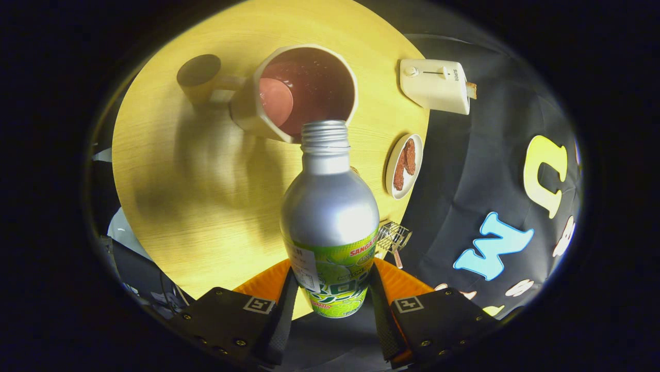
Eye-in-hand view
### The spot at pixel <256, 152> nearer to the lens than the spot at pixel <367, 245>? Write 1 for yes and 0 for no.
0

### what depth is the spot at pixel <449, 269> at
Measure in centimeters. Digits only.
53.9

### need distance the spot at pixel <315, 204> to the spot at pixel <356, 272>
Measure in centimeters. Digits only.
5.8

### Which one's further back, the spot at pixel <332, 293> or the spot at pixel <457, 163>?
spot at pixel <457, 163>

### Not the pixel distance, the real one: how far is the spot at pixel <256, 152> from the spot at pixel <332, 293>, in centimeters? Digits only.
19.6

